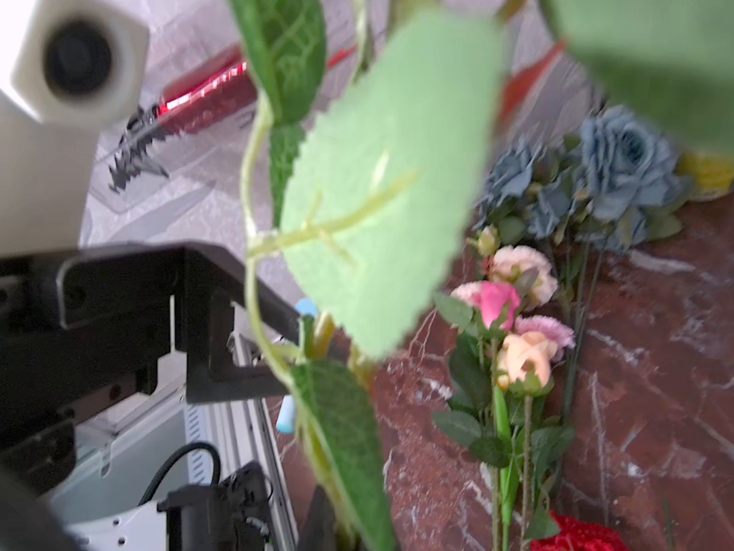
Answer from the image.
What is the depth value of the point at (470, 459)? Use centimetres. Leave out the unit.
43.4
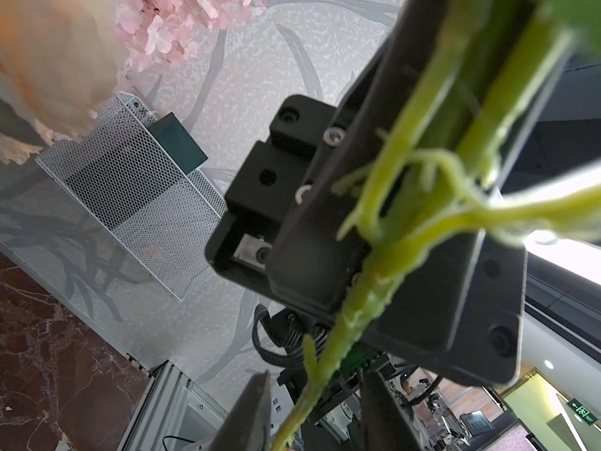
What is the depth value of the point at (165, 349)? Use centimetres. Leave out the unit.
77.4
